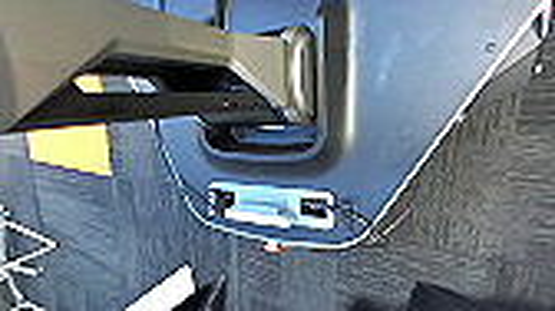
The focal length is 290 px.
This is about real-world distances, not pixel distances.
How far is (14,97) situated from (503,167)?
703 millimetres

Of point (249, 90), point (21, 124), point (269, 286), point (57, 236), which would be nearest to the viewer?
point (21, 124)

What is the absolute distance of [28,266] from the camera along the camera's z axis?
166.4 cm

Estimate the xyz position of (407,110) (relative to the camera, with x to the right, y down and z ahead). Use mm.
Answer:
(171, -59, 356)

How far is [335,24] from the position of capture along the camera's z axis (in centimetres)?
37.5

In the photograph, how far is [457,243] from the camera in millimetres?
611

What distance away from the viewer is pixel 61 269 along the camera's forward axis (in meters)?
1.49

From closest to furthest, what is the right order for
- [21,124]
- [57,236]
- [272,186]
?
1. [21,124]
2. [272,186]
3. [57,236]

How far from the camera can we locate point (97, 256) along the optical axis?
4.246ft

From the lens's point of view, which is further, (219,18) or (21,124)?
(219,18)

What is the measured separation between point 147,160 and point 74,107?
904mm

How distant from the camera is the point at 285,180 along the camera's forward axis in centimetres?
43.8

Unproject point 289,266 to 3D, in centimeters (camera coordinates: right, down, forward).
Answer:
(5.6, 30.9, 82.4)

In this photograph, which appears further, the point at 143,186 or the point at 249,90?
the point at 143,186

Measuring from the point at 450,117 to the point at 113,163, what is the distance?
3.645 feet

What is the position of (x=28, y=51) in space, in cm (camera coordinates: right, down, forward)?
(-11.6, -5.1, 13.7)

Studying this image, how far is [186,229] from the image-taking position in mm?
988

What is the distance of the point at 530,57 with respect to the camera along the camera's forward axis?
1.052 feet

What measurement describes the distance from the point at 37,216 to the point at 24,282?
1.978 feet

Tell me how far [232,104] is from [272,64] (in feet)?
0.21

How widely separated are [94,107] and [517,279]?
77.2 centimetres

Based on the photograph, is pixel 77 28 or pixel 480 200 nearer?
pixel 77 28

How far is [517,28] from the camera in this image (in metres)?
0.30
